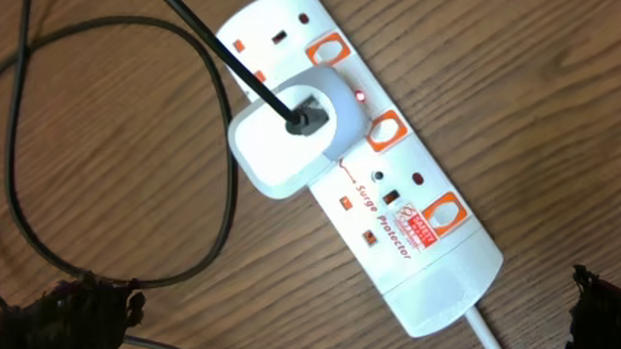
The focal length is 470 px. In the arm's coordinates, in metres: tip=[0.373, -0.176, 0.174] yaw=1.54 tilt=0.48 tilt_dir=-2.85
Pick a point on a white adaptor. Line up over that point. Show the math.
White adaptor: at (286, 144)
Spot straight below the gripper: (400, 203)
Offset right in the image: about -0.052 m
Offset up in the image: about 0.031 m
Image right, in the arm's axes = (cos(yaw), sin(yaw)) = (cos(1.54), sin(1.54)) = (0.031, 1.000)
Image up, in the arm's axes = (-sin(yaw), cos(yaw)) = (-1.000, 0.031)
Move = offset right * image right + offset up * image up = -0.052 * (0.031, 1.000) + 0.031 * (-1.000, 0.031) = (-0.033, -0.051) m
Goal = tip + move = (0.373, -0.176) + (-0.033, -0.051) = (0.340, -0.227) m
Length of the move = sqrt((-0.033)^2 + (-0.051)^2) = 0.061 m
Lined up before the move (within 0.02 m)? 0.061 >= 0.02, so no
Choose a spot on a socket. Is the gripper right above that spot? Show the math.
Socket: at (391, 209)
Spot straight below the gripper: (400, 203)
Offset right in the image: about -0.005 m
Offset up in the image: about -0.003 m
Image right, in the arm's axes = (cos(yaw), sin(yaw)) = (cos(1.54), sin(1.54)) = (0.031, 1.000)
Image up, in the arm's axes = (-sin(yaw), cos(yaw)) = (-1.000, 0.031)
Move = offset right * image right + offset up * image up = -0.005 * (0.031, 1.000) + (-0.003) * (-1.000, 0.031) = (0.003, -0.005) m
Goal = tip + move = (0.373, -0.176) + (0.003, -0.005) = (0.376, -0.181) m
Length of the move = sqrt(0.003^2 + (-0.005)^2) = 0.006 m
Lined up (within 0.02 m)? 0.006 < 0.02, so yes
